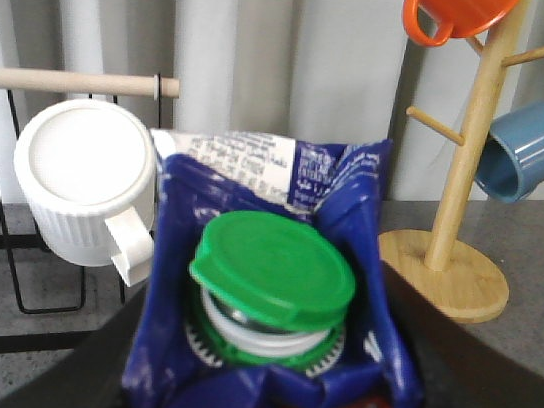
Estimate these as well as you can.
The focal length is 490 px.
**I'd like to know which is nearer the camera: the surface at (508,28) or the surface at (129,336).**
the surface at (129,336)

**I'd like to know which is nearer the camera: the surface at (445,173) or the surface at (513,379).**
the surface at (513,379)

**I'd like to know which is nearer the camera: the surface at (15,360) or the surface at (337,346).**
the surface at (337,346)

**How far off is the surface at (81,371) from whoever took this picture? I need it in cm.**
7.6 centimeters

**Next, the distance between the surface at (508,28) and the surface at (337,346). I need it in cm.**
35.1 centimeters

